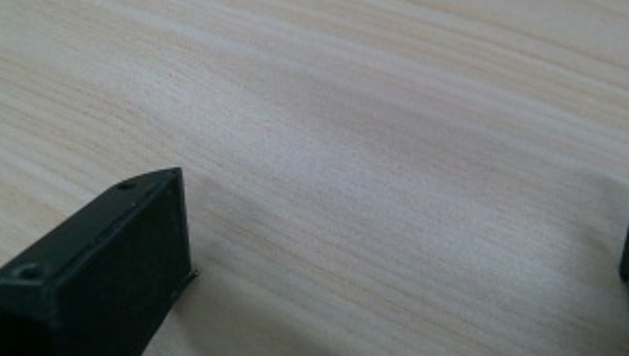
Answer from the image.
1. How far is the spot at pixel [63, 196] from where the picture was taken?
about 113 mm
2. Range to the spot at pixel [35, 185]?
about 115 mm
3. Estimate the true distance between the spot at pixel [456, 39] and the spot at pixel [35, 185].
about 111 mm
